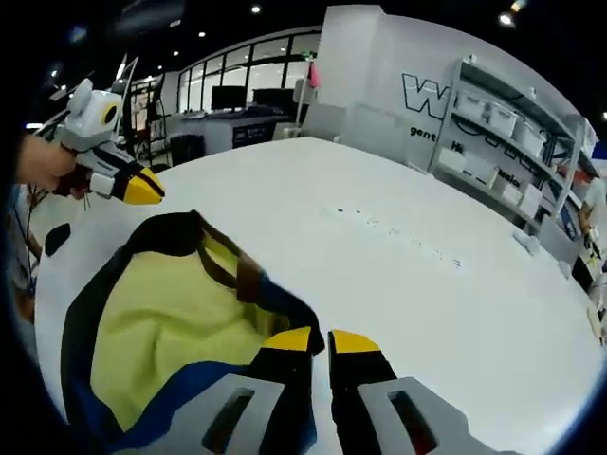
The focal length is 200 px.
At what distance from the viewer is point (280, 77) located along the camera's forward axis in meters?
2.800

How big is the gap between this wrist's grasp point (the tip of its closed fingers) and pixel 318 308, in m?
0.066

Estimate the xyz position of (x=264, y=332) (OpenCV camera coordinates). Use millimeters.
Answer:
(-43, 81, 155)

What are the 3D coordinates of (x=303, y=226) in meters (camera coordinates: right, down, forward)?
(-0.017, -0.017, 0.301)

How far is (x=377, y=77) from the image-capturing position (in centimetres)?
178.3

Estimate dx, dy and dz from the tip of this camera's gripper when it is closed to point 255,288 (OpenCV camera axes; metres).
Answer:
(-0.062, -0.011, 0.038)

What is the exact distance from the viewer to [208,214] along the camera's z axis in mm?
291

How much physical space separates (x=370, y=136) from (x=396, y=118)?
249 millimetres

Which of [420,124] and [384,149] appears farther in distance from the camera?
[420,124]

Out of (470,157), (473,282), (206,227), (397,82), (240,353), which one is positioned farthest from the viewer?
(397,82)

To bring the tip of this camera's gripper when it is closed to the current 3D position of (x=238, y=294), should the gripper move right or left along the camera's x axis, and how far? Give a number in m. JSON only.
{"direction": "left", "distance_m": 0.083}

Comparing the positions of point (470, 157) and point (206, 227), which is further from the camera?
point (470, 157)

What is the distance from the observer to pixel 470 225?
0.422 m

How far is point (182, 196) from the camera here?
1.078 ft

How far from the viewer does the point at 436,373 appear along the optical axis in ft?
0.446

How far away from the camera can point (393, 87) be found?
70.02 inches

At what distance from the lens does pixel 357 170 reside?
572 mm

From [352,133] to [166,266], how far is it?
1.332 metres

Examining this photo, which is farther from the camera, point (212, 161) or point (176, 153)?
point (176, 153)

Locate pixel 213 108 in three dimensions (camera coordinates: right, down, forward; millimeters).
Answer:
(-1360, -1743, 2053)

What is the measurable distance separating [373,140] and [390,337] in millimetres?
1324

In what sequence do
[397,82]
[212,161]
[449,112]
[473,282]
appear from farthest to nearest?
[397,82], [449,112], [212,161], [473,282]

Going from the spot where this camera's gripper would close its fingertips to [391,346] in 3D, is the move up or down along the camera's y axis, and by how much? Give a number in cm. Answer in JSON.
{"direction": "down", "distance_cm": 5.0}

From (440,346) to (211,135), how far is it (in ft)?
8.041

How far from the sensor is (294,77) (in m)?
2.692

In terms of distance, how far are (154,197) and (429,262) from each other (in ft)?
1.259

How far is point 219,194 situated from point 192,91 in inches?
245.65
